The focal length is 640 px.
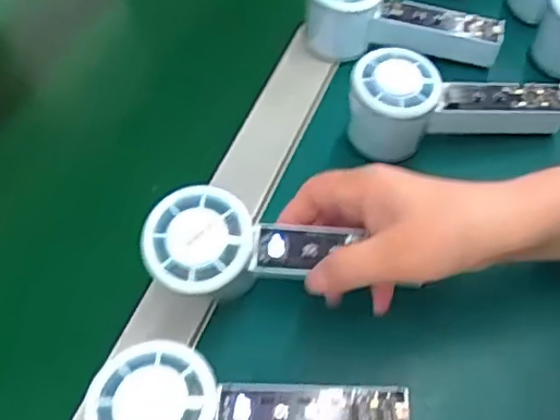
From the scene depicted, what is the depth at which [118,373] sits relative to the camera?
1.039 ft

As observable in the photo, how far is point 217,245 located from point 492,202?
0.147 m

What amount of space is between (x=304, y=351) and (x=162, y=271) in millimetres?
95

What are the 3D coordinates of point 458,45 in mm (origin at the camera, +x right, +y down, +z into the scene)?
(138, -128, 475)

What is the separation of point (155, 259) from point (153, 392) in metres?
0.072

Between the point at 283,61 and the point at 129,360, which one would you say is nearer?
the point at 129,360

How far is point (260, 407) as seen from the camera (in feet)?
1.072

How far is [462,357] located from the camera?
0.369 metres

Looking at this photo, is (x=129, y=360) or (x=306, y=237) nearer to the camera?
(x=129, y=360)

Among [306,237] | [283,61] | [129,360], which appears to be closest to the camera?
[129,360]

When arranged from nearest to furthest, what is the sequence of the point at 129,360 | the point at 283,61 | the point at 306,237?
the point at 129,360
the point at 306,237
the point at 283,61

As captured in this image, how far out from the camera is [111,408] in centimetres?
30.8

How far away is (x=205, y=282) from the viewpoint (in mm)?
346

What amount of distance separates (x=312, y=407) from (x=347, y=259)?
7.5 cm

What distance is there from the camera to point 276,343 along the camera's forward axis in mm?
379

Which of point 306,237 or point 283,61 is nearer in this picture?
point 306,237

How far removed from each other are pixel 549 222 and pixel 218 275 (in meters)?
0.178

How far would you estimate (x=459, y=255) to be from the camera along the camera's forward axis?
0.322 metres

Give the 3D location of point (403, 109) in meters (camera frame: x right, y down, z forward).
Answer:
(0.080, -0.065, 0.400)

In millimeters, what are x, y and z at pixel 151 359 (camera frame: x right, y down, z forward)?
(-59, 71, 319)

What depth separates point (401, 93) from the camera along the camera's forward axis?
40.2 cm

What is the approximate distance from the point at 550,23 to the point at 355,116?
0.172 m

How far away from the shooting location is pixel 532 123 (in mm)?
434
